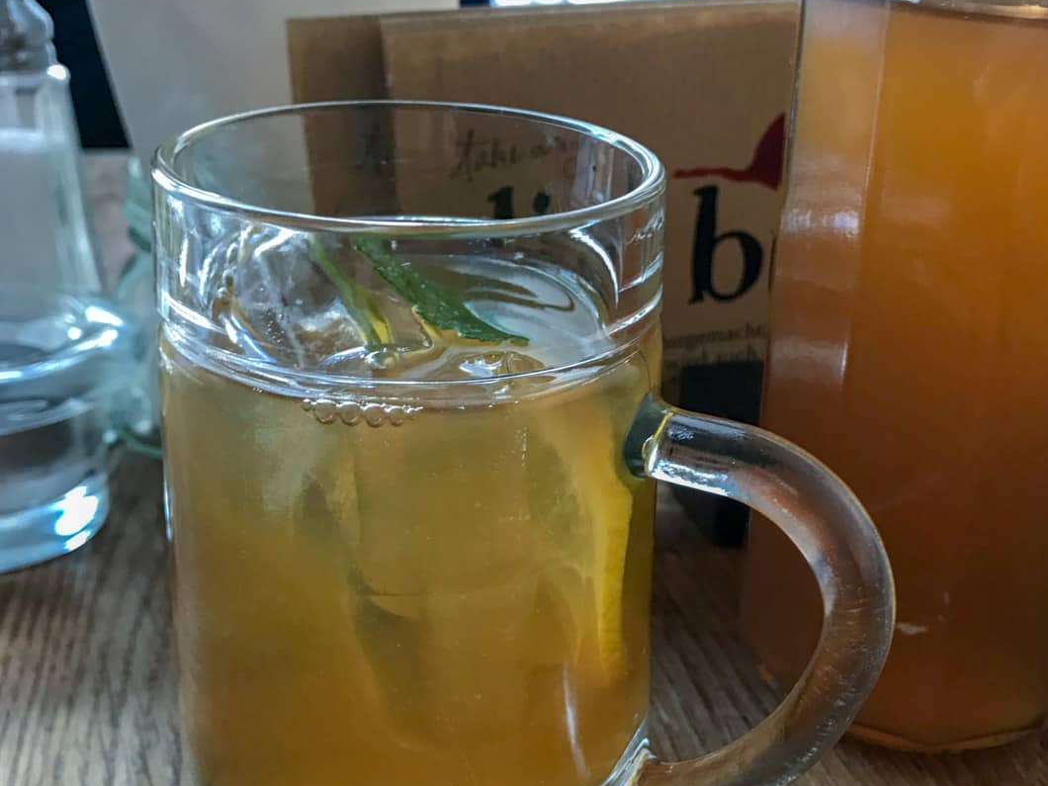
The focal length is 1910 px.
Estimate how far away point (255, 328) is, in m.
0.30
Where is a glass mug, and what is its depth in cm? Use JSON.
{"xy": [445, 514], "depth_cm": 28.5}
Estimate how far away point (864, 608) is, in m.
0.29
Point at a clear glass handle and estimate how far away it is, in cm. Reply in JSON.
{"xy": [838, 638], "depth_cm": 29.7}
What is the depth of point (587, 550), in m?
0.30
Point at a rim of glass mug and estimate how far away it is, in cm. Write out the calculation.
Position in the image: (413, 221)
Edge pixels: (152, 169), (664, 179)
Apparent size = sqrt((664 - 152)^2 + (179 - 169)^2) = 512 px
True size: about 7.6 cm
Distance = focal length * true size / apparent size = 1910 * 7.6 / 512 = 28.4 cm
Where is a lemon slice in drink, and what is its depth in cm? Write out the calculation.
Position in the image: (585, 525)
Edge pixels: (573, 393), (598, 683)
Apparent size = sqrt((598 - 573)^2 + (683 - 393)^2) = 291 px
True size: about 4.5 cm
Distance = focal length * true size / apparent size = 1910 * 4.5 / 291 = 29.5 cm
